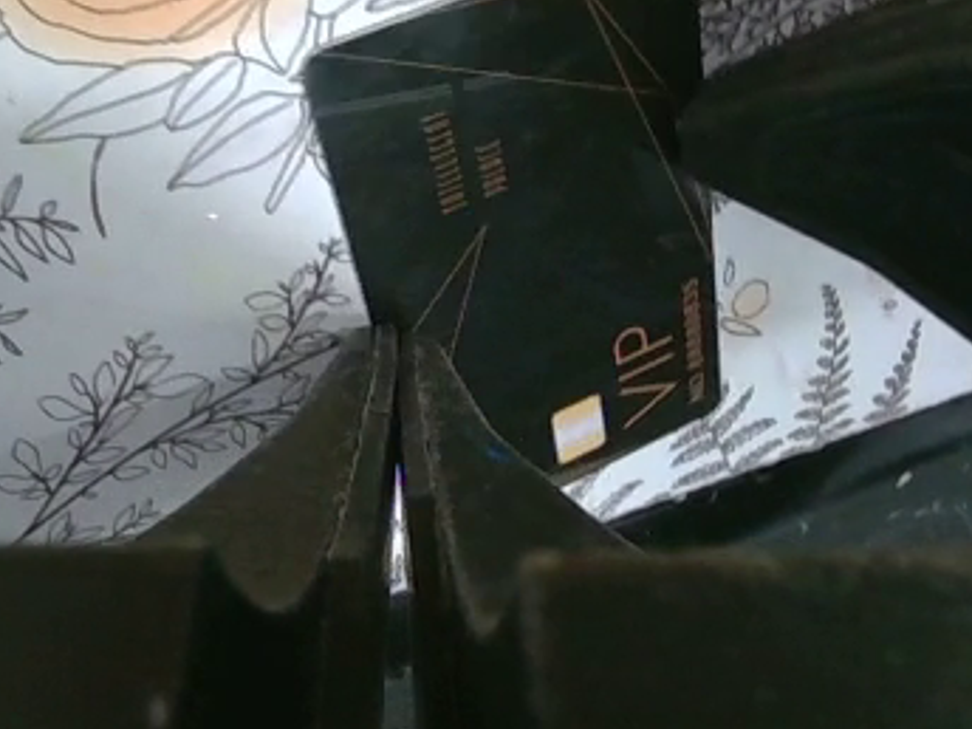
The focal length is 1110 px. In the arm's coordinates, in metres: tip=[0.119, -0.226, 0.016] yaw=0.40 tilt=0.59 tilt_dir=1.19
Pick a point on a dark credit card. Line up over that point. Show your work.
Dark credit card: pixel (526, 221)
Going straight down, the gripper lands at: (386, 348)
Error right in the image ≈ 0.021 m
Error up in the image ≈ 0.015 m
Image right, in the arm's axes = (cos(yaw), sin(yaw)) = (cos(0.40), sin(0.40)) = (0.921, 0.389)
Image up, in the arm's axes = (-sin(yaw), cos(yaw)) = (-0.389, 0.921)
Move = error right * image right + error up * image up = 0.021 * (0.921, 0.389) + 0.015 * (-0.389, 0.921) = (0.014, 0.022) m
Target = tip + move = (0.119, -0.226) + (0.014, 0.022) = (0.133, -0.204) m
Length of the move = sqrt(0.014^2 + 0.022^2) = 0.026 m
Lined up before the move (within 0.02 m)? 0.026 >= 0.02, so no
